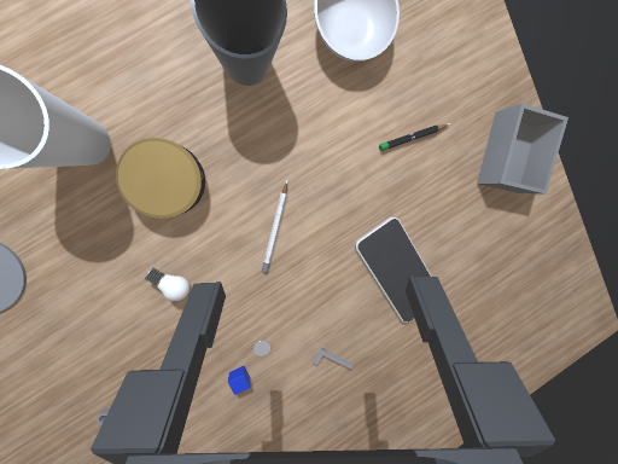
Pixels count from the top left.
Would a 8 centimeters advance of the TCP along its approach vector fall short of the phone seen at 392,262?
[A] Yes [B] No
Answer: A
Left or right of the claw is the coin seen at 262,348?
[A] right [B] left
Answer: B
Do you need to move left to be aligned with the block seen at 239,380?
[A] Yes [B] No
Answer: A
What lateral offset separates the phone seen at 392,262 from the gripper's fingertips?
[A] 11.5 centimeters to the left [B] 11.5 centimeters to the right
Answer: B
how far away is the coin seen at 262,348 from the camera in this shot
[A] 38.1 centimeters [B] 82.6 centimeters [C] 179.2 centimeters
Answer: A
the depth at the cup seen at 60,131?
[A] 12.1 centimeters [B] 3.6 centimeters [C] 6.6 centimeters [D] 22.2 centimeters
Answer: D
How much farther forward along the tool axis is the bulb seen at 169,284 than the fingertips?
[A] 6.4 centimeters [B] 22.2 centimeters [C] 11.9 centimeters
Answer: C
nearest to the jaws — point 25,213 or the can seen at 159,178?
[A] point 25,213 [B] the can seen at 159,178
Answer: B
